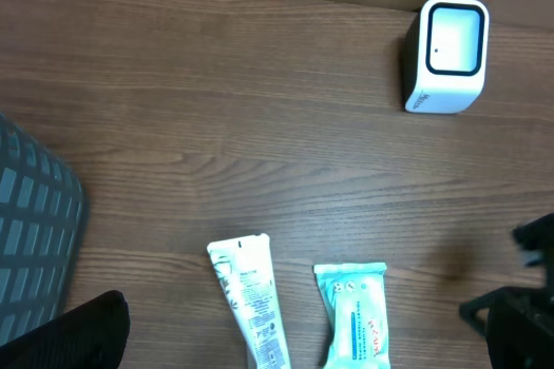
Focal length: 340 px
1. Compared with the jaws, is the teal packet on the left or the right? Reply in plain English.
Should be right.
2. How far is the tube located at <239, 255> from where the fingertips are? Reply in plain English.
Looks like 0.299m.
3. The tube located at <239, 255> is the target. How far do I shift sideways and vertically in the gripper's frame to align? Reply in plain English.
It's 0.071m left and 0.163m down in the gripper's frame.
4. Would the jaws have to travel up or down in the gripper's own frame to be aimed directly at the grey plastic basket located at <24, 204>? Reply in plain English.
It's down in the gripper's frame.
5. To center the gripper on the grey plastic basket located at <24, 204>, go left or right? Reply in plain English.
Left!
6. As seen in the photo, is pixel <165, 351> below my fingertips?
Yes.
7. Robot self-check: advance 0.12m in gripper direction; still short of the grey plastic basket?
Yes
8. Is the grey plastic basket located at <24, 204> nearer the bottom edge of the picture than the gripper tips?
No.
